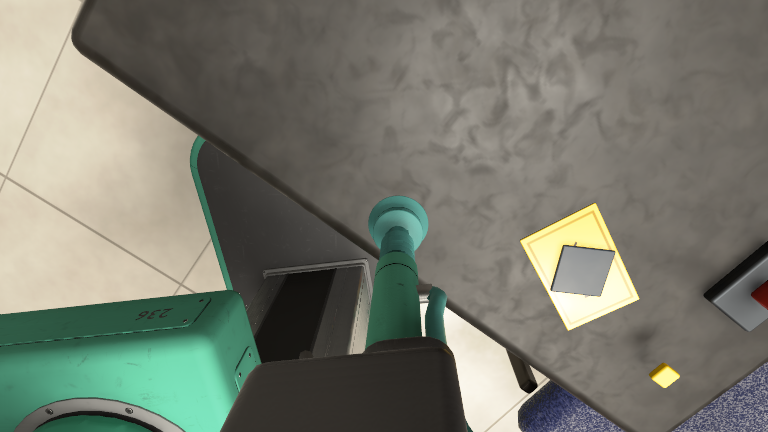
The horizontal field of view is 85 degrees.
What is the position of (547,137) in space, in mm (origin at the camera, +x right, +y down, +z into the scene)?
(170, -82, 439)

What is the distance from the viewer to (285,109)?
17.24 inches

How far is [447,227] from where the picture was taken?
0.48m

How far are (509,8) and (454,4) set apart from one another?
2.04 inches

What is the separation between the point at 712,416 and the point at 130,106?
5.160 feet

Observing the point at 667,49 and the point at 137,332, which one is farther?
the point at 667,49

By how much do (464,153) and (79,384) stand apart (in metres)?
0.39

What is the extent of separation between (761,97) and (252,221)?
3.049 ft

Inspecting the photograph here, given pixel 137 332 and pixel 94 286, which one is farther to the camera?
pixel 94 286

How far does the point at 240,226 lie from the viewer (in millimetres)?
1030

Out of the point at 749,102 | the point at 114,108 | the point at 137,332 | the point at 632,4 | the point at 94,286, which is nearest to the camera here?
the point at 137,332

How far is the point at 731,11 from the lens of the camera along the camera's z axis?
1.291 feet

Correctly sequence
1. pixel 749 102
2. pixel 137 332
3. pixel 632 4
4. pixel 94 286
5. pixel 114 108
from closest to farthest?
pixel 137 332, pixel 632 4, pixel 749 102, pixel 114 108, pixel 94 286

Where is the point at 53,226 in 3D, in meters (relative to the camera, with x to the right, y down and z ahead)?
(-1.045, 0.033, 1.336)

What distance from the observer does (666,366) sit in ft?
1.58

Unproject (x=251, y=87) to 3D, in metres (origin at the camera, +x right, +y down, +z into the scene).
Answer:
(-0.135, -0.131, 0.431)

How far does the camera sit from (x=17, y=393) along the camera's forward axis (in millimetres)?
316

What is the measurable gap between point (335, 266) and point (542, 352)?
605 millimetres

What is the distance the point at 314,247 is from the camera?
104.3cm

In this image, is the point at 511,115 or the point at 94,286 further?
the point at 94,286

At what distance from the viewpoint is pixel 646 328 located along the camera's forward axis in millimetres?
516

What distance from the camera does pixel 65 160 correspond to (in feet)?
4.13

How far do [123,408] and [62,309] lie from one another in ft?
0.39
